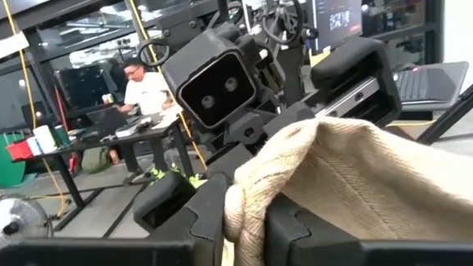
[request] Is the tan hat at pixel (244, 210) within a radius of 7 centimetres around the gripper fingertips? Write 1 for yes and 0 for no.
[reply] 1
